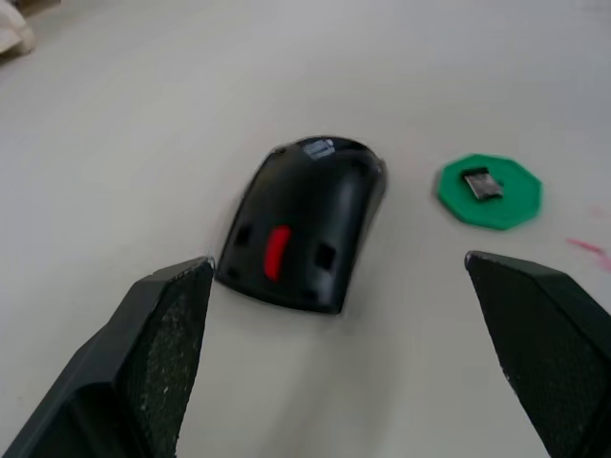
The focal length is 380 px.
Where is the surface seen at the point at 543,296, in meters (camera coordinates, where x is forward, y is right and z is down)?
(0.071, 0.045, 0.012)

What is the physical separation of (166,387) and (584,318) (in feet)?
0.245

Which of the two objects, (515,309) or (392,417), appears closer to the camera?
(515,309)

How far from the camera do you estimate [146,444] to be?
0.061 m

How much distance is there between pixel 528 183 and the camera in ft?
0.594

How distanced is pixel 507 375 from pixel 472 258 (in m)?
0.030

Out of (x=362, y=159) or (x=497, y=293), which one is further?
(x=362, y=159)

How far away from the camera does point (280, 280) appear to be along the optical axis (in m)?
0.152

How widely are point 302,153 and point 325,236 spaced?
47 millimetres

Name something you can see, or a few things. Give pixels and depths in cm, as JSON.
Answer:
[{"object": "receiver", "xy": [479, 184], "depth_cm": 18.1}]

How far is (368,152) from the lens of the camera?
0.608 feet

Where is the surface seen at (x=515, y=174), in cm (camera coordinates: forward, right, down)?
(18.6, 10.4, -2.8)

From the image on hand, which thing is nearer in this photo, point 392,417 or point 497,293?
point 497,293

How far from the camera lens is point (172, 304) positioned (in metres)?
0.073

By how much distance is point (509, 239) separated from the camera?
0.166 meters

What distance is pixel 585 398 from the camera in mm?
61

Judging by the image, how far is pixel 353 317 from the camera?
0.507 feet

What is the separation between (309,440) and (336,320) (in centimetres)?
4.6
